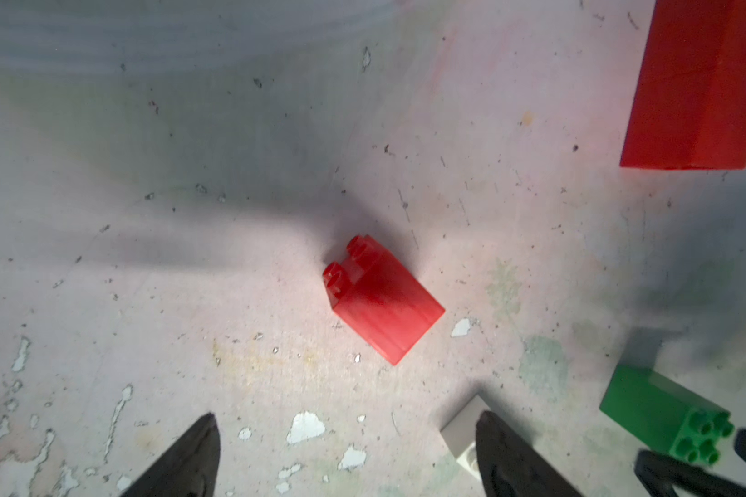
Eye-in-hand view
Operator: What is the Euclidean distance from the gripper fingertips to the red lego brick located at 379,299? Answer in centimeters. Number only.
Robot: 4.2
